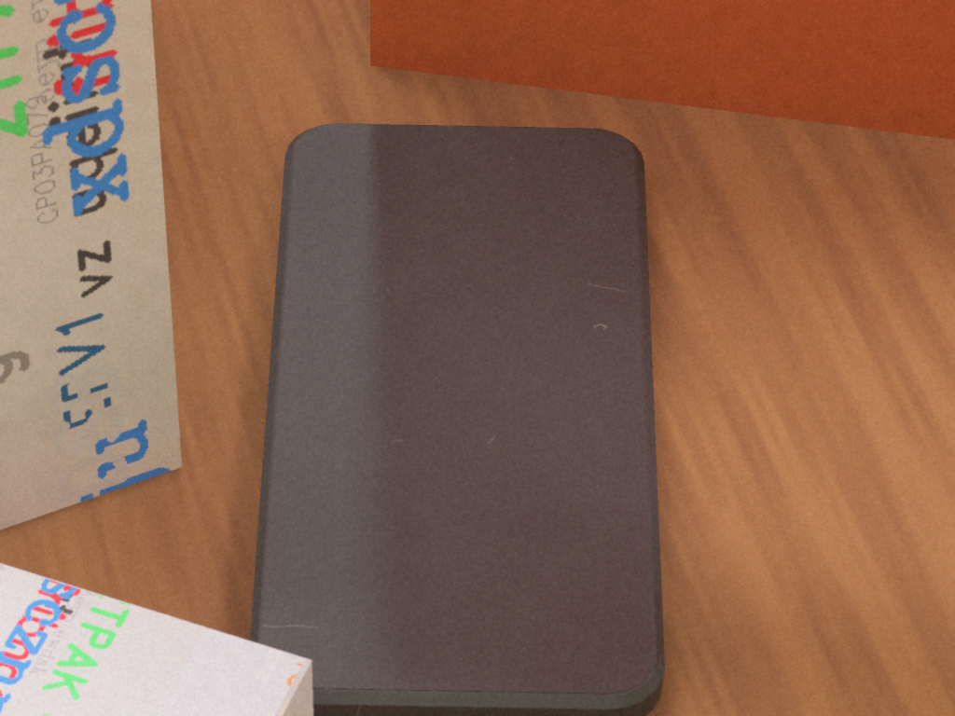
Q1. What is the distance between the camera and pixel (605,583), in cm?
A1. 56.3

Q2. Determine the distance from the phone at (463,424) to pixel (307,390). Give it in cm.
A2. 2.9

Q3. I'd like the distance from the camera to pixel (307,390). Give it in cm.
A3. 59.3

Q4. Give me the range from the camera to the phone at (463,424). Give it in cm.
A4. 58.8

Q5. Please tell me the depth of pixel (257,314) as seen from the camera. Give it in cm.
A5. 61.8

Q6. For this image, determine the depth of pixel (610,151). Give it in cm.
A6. 64.0

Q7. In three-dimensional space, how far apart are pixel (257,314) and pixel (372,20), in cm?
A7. 7.5

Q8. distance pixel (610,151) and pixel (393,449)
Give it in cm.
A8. 8.9

